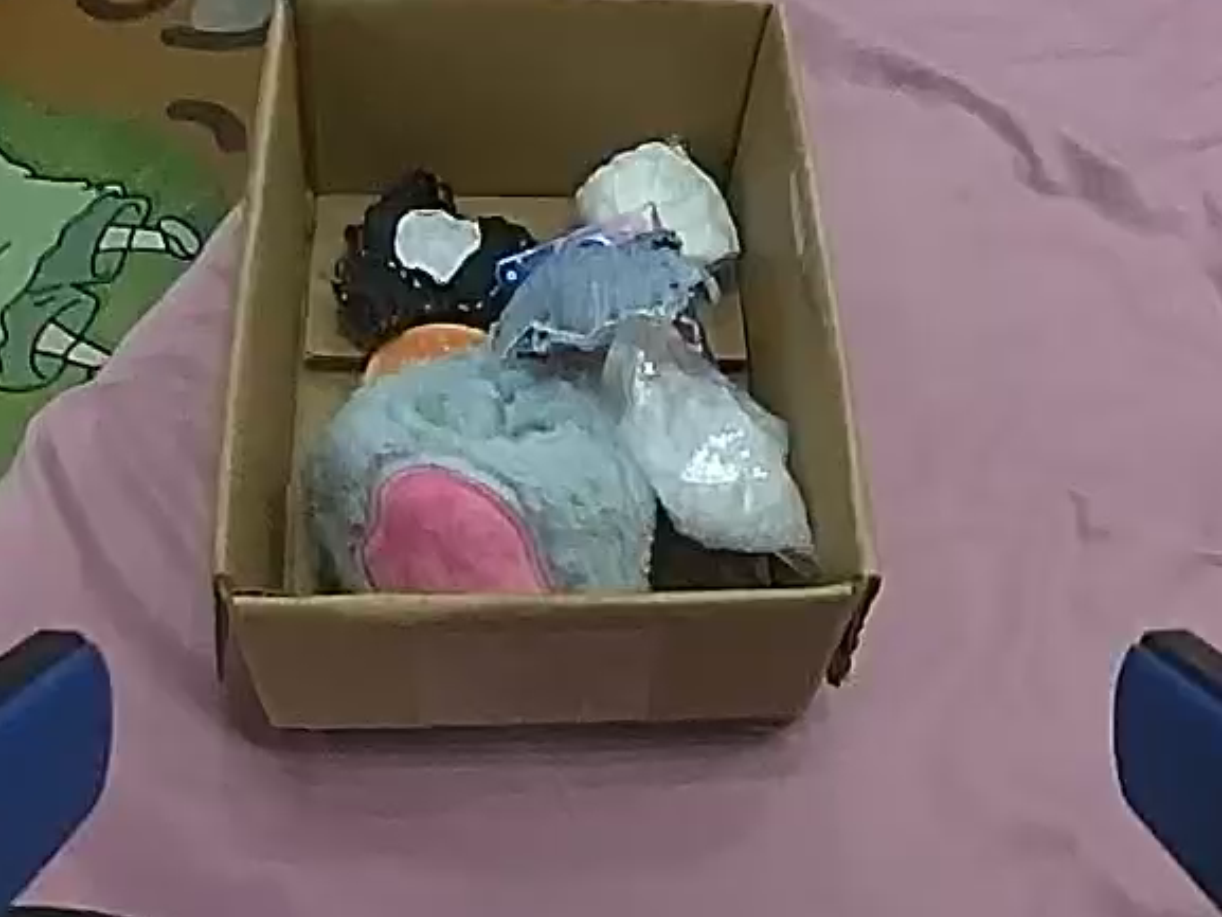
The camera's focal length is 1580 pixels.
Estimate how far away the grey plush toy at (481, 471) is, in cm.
39.5
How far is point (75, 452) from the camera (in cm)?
45.1
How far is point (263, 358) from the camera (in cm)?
40.3
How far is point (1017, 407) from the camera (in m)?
0.481
